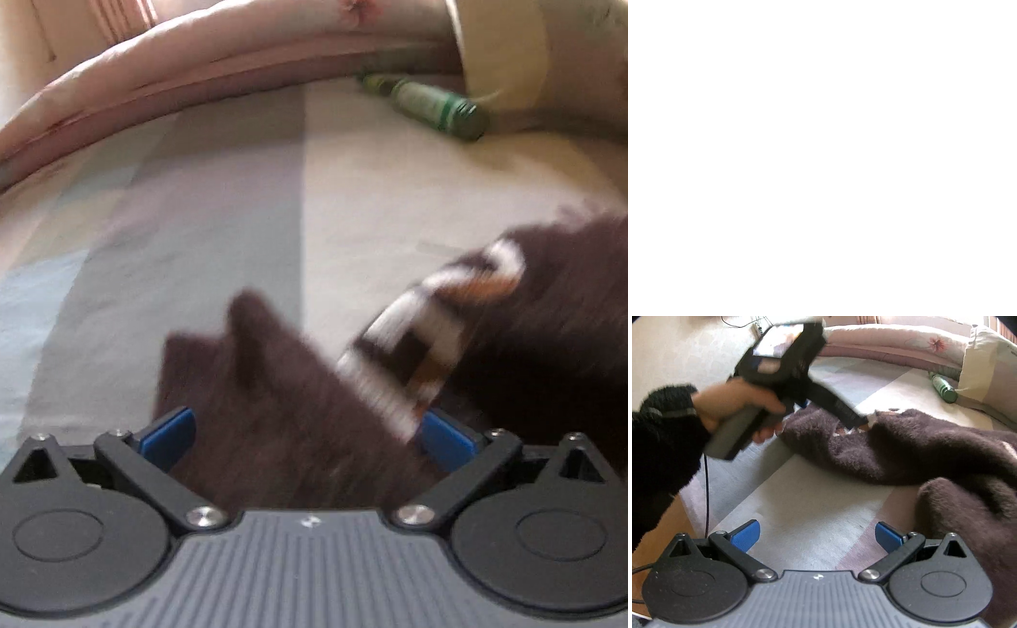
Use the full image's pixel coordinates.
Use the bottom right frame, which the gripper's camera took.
The fuzzy brown sweater seen at (x=908, y=450) and the spot at (x=724, y=422) sit about 25 cm from each other.
The depth of the fuzzy brown sweater seen at (x=908, y=450) is 24 cm.
Going straight from the spot at (x=758, y=375) to the spot at (x=809, y=526) covers 18 cm.
From the camera's viewpoint, the closer of the spot at (x=719, y=346) and the spot at (x=912, y=461) is the spot at (x=912, y=461).
The picture puts the spot at (x=866, y=507) at a depth of 22 cm.
